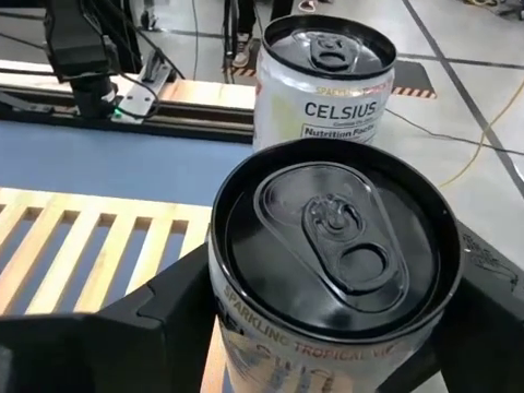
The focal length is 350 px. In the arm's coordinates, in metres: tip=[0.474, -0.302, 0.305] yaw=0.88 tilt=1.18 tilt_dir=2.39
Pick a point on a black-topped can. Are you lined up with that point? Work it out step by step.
Black-topped can: at (332, 246)
Where the gripper would land if lowered straight down: (320, 257)
Gap right in the picture ≈ -0.003 m
Gap up in the picture ≈ -0.014 m (as if seen from straight overhead; perspective puts the point's pixel above the landing spot)
Picture right, in the arm's axes = (cos(yaw), sin(yaw)) = (cos(0.88), sin(0.88)) = (0.637, 0.771)
Picture up, in the arm's axes = (-sin(yaw), cos(yaw)) = (-0.771, 0.637)
Move = gap right × picture right + gap up × picture up = -0.003 × (0.637, 0.771) + (-0.014) × (-0.771, 0.637) = (0.009, -0.011) m
New position = tip + move = (0.474, -0.302) + (0.009, -0.011) = (0.483, -0.313) m
Length of the move = √(0.009² + (-0.011)²) = 0.014 m
Lined up (within 0.02 m)? 0.014 < 0.02, so yes
